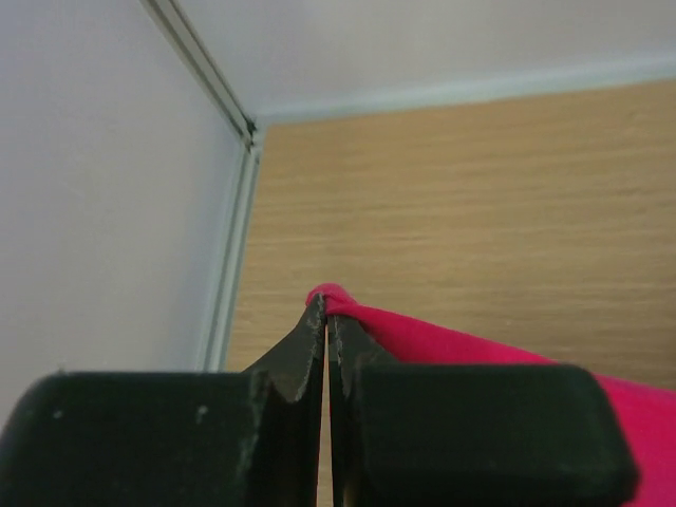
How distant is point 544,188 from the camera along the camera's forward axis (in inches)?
19.94

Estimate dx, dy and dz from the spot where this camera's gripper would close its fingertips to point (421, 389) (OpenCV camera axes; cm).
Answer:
(1.0, -0.7, -11.6)

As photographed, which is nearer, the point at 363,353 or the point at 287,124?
the point at 363,353

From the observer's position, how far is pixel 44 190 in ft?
1.195

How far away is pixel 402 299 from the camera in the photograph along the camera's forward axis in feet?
1.620

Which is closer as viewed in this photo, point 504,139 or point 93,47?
point 93,47

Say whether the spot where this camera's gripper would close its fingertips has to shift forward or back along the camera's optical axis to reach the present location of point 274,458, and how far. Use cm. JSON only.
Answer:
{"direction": "back", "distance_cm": 10.7}

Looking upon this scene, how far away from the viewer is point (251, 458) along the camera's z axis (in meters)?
0.032

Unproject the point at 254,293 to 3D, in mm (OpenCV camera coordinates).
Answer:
(-112, 49, 547)

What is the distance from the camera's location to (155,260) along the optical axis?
1.648 ft

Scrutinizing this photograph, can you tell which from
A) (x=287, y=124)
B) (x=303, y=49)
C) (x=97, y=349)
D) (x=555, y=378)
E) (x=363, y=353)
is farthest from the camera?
(x=287, y=124)

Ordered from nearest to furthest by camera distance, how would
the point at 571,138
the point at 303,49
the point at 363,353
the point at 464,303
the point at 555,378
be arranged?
the point at 555,378 → the point at 363,353 → the point at 464,303 → the point at 571,138 → the point at 303,49

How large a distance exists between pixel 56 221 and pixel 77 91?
131mm

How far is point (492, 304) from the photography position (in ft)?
1.527

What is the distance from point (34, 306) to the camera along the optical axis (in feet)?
1.153

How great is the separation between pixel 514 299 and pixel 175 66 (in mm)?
521

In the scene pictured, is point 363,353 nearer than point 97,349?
Yes

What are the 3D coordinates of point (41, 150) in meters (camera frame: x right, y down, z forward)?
(-0.263, -0.093, 0.363)

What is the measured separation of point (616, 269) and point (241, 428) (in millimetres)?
516

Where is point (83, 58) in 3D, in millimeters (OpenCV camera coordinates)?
(-255, -197, 409)

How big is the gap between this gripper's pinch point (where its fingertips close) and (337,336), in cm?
4.4

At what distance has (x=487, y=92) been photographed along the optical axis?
0.588 m

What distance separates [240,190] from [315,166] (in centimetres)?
13.6

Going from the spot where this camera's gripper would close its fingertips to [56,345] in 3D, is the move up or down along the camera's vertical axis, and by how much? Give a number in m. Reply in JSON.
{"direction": "down", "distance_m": 0.063}

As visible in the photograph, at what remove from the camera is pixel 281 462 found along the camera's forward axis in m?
0.047

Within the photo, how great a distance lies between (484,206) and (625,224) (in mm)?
154

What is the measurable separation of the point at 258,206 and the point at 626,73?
531mm
